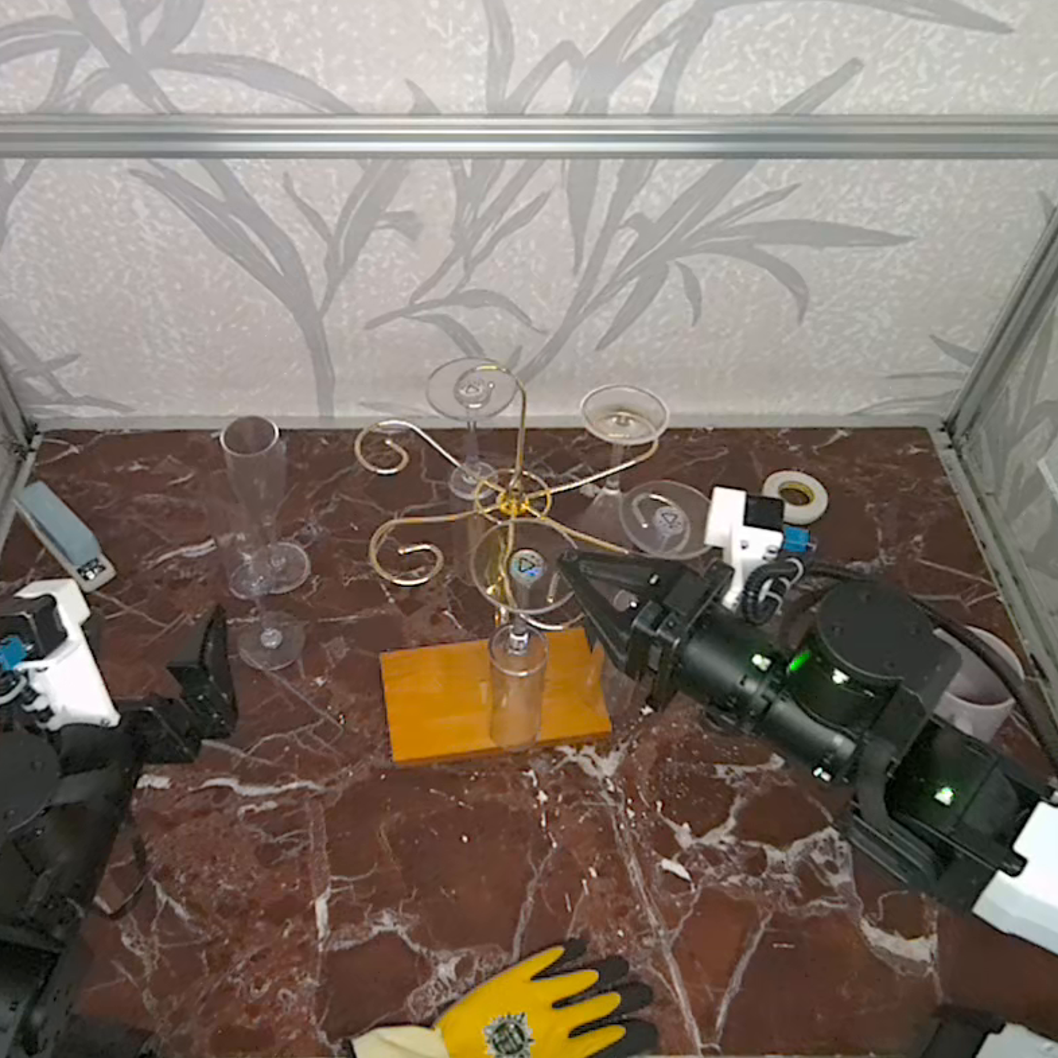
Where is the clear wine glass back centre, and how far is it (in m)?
(473, 392), 0.788 m
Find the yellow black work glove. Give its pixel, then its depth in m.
(566, 1011), 0.790 m
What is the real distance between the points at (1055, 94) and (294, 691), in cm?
94.7
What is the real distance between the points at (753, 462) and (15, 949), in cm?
95.8
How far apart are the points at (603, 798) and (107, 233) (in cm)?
77.9
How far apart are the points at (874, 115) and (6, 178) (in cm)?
87.6
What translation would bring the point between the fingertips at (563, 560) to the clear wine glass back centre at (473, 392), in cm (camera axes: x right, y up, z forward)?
-5.5, 12.7, 14.5
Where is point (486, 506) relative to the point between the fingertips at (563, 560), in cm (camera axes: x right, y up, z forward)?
-4.6, 3.5, 9.4
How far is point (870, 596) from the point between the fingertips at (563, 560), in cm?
19.7
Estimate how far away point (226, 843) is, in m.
0.90
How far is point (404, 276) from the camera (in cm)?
112.5
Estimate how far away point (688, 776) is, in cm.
94.2
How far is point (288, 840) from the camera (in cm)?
90.6
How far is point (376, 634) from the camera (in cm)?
104.6
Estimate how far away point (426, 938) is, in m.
0.85
